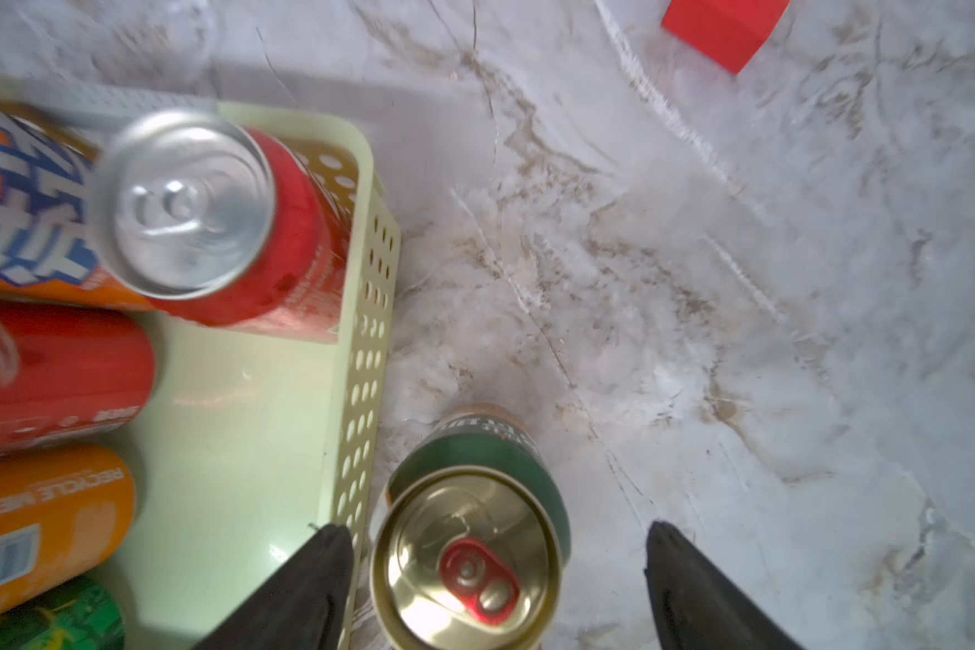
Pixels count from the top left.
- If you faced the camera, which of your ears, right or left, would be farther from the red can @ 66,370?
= left
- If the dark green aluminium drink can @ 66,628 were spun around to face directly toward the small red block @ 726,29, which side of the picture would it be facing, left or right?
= right
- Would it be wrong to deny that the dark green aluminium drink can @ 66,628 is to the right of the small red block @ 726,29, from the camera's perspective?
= no
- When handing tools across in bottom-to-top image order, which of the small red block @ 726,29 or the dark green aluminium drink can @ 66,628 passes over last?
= the small red block
